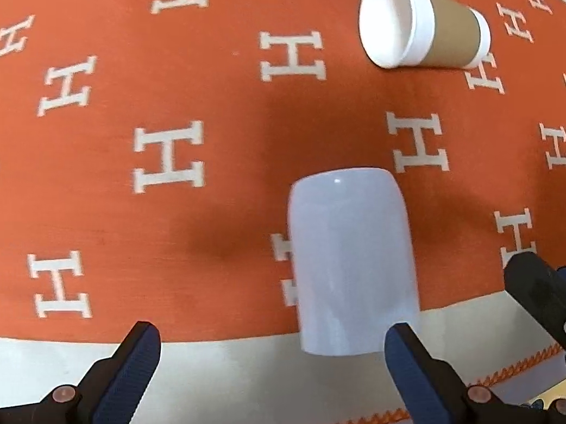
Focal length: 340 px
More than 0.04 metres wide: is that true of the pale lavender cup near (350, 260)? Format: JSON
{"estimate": true}

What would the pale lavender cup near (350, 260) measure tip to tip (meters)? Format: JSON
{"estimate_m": 0.094}

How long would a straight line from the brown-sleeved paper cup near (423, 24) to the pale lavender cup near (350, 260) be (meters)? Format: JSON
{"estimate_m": 0.157}

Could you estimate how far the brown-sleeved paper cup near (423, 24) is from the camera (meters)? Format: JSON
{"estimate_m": 0.167}

